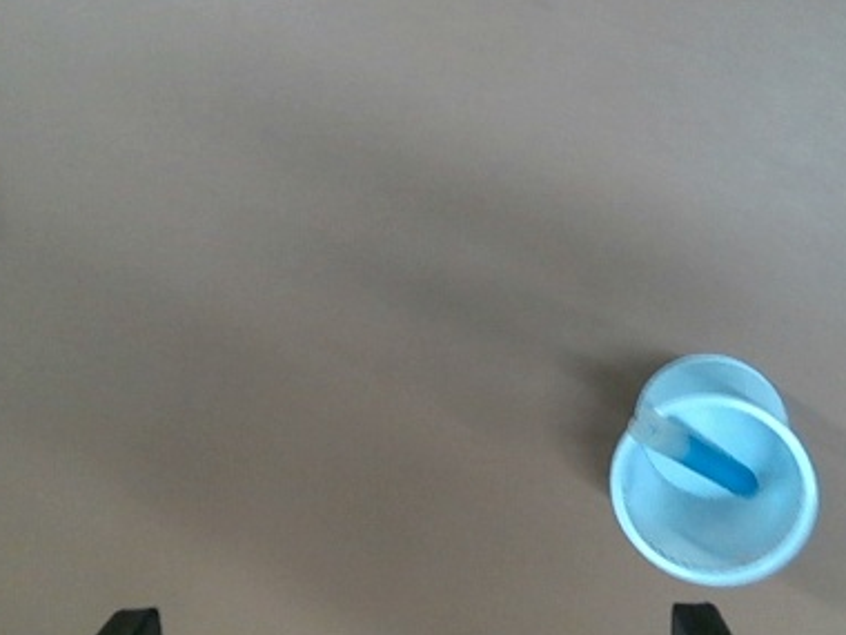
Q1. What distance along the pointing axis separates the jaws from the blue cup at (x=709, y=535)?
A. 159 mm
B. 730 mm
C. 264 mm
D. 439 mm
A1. C.

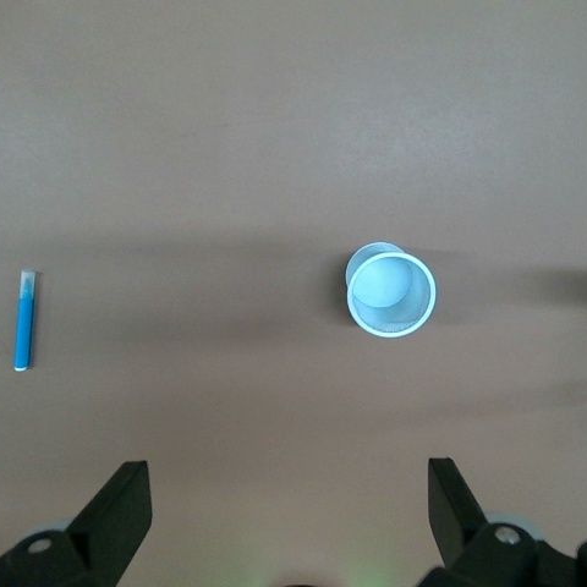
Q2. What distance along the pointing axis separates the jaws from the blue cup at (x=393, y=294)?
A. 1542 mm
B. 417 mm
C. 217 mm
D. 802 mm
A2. B.

